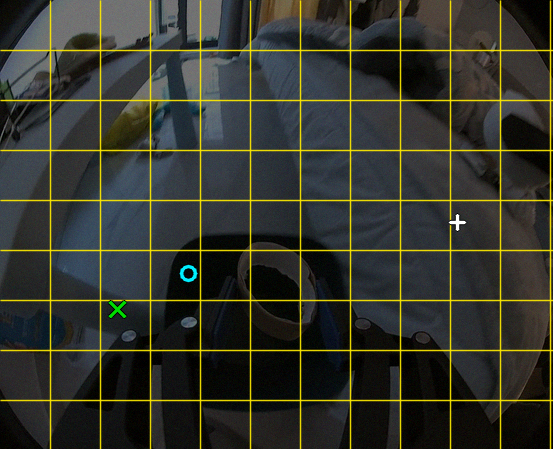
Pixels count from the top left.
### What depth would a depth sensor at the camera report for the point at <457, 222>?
13.4 centimetres

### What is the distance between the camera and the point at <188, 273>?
25.6 centimetres

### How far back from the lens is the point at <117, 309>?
20.5 centimetres

